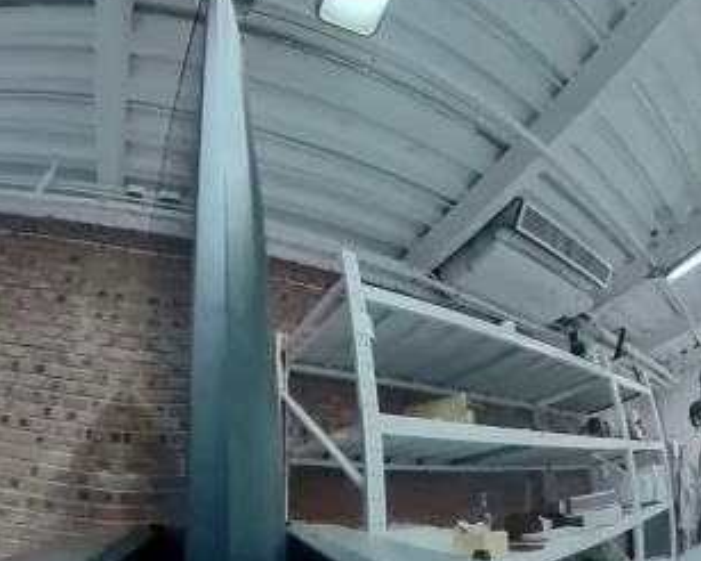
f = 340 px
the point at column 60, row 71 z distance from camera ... 1.15 m
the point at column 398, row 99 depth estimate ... 1.71 m
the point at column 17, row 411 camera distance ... 0.79 m
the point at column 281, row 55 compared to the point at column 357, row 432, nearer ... The point at column 357, row 432
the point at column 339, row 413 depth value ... 1.56 m
